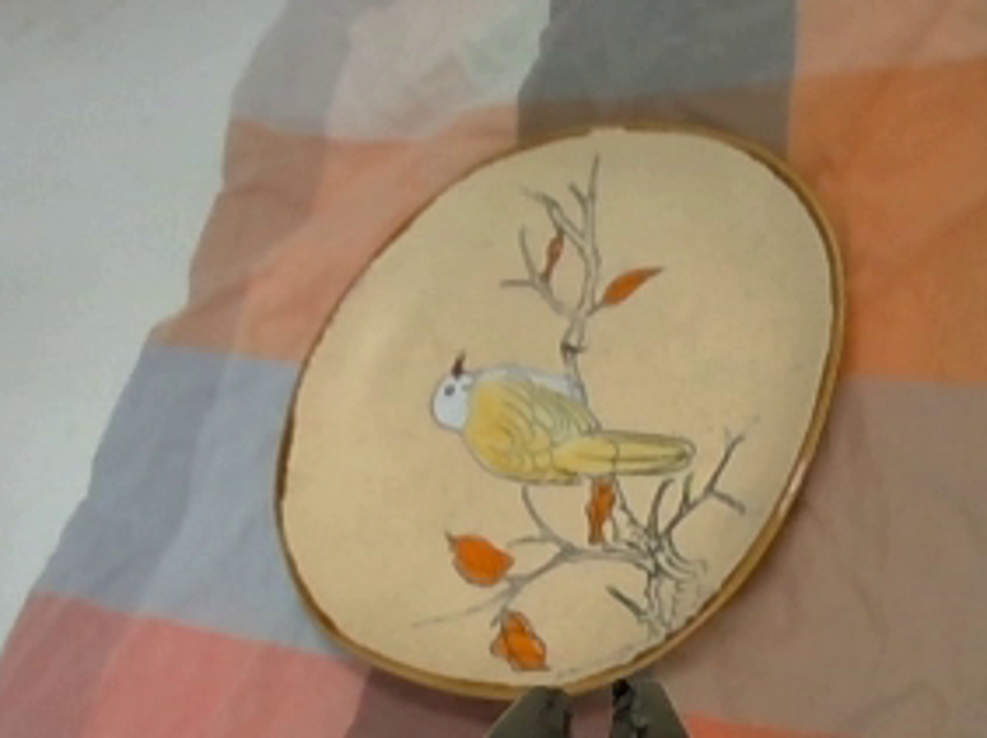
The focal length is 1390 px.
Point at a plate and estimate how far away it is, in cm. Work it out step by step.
Location: (551, 431)
Edges: (447, 685), (670, 130)
Apparent span = sqrt((670 - 447)^2 + (685 - 130)^2) = 598 px
True span ≈ 19.0 cm
Depth = focal length * true span / apparent span = 1390 * 19.0 / 598 = 44.2 cm
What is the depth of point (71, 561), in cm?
50.6
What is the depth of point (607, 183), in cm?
45.8
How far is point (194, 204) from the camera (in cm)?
58.8
